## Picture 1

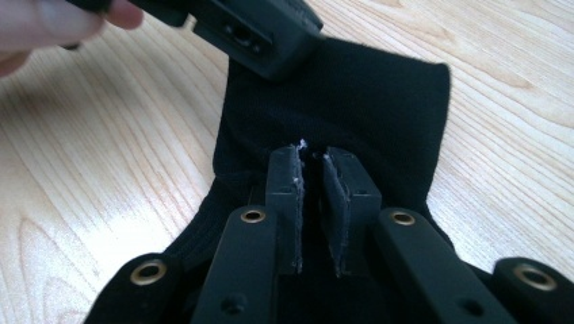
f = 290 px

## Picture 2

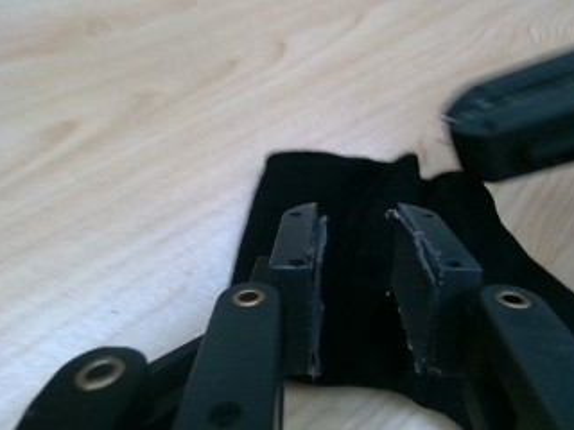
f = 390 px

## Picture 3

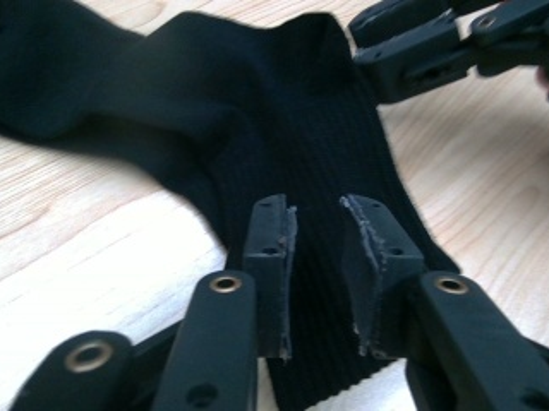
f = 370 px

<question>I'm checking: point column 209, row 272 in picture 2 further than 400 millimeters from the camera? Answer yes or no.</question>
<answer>no</answer>
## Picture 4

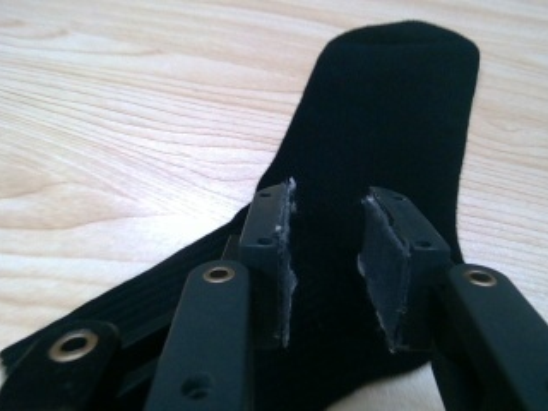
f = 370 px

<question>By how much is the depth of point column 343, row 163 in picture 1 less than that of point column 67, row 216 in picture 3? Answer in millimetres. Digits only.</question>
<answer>54</answer>
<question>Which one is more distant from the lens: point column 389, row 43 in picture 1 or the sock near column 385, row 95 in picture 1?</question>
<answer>point column 389, row 43 in picture 1</answer>
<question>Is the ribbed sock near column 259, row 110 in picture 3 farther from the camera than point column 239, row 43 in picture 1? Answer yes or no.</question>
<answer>yes</answer>
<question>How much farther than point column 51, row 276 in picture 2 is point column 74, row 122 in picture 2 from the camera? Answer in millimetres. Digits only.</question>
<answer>36</answer>
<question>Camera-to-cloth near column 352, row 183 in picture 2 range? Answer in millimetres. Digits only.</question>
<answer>165</answer>
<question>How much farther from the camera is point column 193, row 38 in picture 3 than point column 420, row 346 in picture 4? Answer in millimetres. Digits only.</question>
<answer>90</answer>
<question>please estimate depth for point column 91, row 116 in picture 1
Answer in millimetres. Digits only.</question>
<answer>146</answer>
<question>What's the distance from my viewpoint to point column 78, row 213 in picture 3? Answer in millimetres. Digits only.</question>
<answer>141</answer>
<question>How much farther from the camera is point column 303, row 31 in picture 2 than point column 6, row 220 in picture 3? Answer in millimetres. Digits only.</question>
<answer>94</answer>
